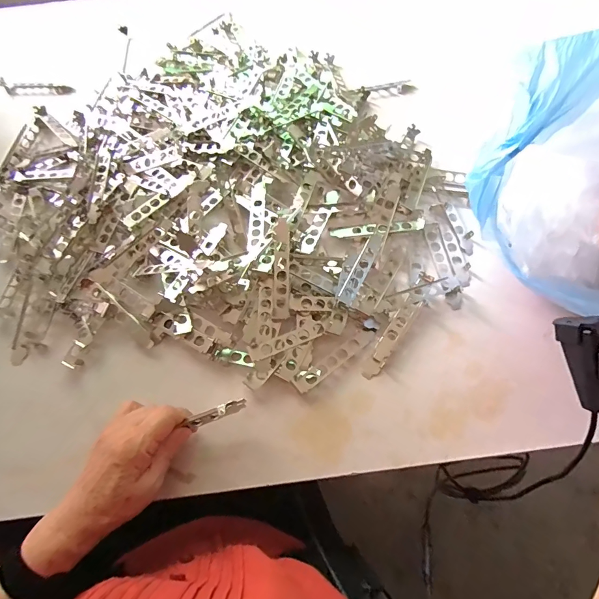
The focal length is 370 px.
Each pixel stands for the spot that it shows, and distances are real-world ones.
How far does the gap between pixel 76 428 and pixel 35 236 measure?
10.91 inches

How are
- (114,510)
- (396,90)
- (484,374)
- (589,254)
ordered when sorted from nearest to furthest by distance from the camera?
(114,510), (589,254), (484,374), (396,90)

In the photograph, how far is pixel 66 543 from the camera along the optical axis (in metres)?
0.31

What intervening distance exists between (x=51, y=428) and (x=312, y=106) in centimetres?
54.3

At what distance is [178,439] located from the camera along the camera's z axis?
1.253 feet

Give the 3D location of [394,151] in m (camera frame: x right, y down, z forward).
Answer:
(0.136, -0.211, 0.528)

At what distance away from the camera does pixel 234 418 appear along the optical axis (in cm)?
40.6

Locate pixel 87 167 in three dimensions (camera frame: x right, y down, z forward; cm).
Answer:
(-30.0, -18.7, 52.4)

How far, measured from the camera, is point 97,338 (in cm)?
45.0

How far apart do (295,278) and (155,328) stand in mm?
182

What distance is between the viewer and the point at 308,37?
0.66 metres

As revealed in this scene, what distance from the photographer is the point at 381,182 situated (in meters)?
0.52

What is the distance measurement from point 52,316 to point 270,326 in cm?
27.1

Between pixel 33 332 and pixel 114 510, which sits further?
pixel 33 332

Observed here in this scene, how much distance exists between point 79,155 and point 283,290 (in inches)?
14.88

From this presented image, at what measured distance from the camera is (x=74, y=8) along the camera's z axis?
69.5 centimetres

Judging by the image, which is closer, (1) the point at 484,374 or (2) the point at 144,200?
(1) the point at 484,374

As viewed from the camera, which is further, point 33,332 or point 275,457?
point 33,332

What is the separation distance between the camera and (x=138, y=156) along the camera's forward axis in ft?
1.73

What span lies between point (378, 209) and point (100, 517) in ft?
1.49

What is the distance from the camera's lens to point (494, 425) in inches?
15.62

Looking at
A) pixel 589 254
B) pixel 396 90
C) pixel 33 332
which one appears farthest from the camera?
pixel 396 90

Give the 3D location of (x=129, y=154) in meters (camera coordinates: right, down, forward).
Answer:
(-0.248, -0.211, 0.540)
